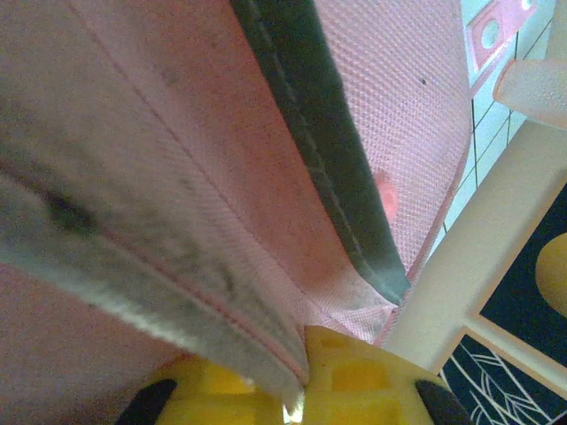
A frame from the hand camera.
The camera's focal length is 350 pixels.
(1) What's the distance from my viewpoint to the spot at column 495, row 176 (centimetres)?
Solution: 68.0 cm
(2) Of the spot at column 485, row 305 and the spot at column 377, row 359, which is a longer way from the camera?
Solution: the spot at column 485, row 305
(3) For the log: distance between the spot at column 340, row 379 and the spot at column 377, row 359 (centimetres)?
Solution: 0.9 cm
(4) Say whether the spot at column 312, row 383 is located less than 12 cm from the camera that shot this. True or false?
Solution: true
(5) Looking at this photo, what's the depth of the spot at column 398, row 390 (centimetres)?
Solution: 6.1 cm
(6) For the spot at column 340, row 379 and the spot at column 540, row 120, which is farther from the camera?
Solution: the spot at column 540, row 120
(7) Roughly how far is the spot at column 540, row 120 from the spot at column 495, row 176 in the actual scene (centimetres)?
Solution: 25.2 cm
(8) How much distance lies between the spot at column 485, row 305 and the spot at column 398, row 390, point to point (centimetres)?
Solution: 66.8 cm
